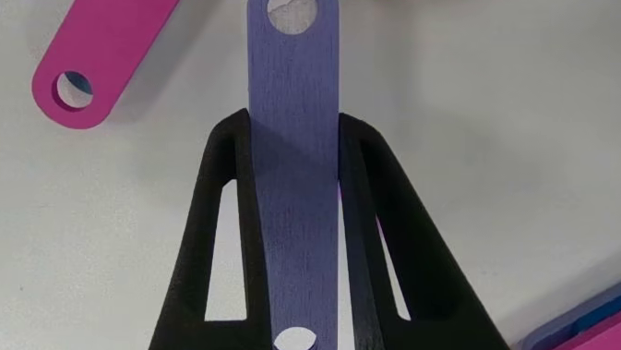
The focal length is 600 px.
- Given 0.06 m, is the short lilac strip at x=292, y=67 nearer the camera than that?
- no
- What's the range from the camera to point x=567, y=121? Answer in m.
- 0.165 m
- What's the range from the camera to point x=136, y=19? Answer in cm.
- 13.2 cm
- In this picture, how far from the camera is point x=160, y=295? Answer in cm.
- 17.1 cm
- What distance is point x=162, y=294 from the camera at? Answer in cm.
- 17.1 cm
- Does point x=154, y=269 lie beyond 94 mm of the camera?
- yes
